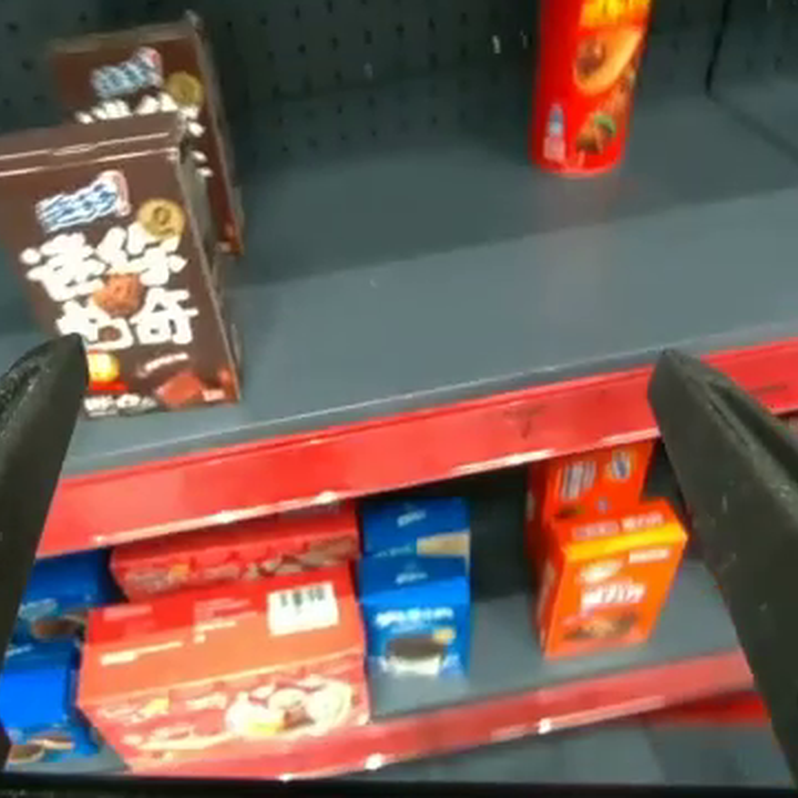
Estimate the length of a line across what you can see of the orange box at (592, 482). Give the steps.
Actual size ~ 10.5 cm
Edges: (531, 494), (647, 473)
Size in pixels = sqrt((647 - 531)**2 + (494 - 473)**2) = 118 px
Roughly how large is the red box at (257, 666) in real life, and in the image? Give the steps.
Actual size ~ 21.9 cm
Edges: (81, 695), (364, 649)
Size in pixels = sqrt((364 - 81)**2 + (695 - 649)**2) = 287 px
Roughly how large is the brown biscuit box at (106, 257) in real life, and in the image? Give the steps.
Actual size ~ 14.5 cm
Edges: (68, 124), (150, 410)
Size in pixels = sqrt((150 - 68)**2 + (410 - 124)**2) = 298 px
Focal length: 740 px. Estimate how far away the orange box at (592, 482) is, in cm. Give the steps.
Distance from the camera = focal length * actual size / size in pixels = 740 * 10.5 / 118 = 65.8 cm
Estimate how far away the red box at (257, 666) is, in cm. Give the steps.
Distance from the camera = focal length * actual size / size in pixels = 740 * 21.9 / 287 = 56.5 cm
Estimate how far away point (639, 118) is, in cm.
54.5
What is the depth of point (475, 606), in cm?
72.3
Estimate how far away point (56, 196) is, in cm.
30.6
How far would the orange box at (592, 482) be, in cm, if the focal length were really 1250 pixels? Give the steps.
Distance from the camera = focal length * actual size / size in pixels = 1250 * 10.5 / 118 = 111.2 cm
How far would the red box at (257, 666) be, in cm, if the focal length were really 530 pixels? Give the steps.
Distance from the camera = focal length * actual size / size in pixels = 530 * 21.9 / 287 = 40.4 cm
